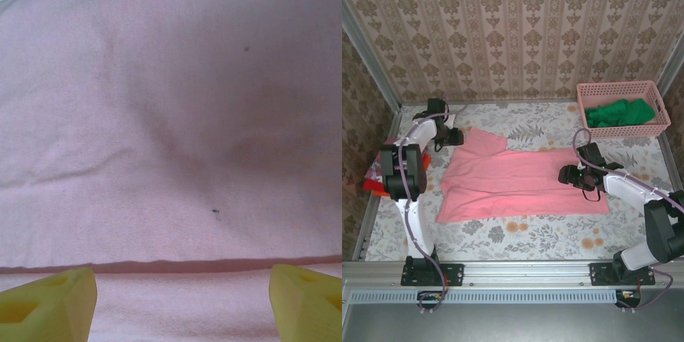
Operator: How long is a straight line from the fingertips to the shirt at (177, 266)?
Robot: 2.3 inches
